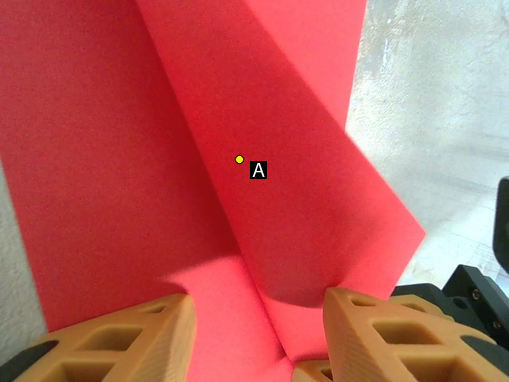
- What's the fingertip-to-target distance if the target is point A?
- 4.4 centimetres
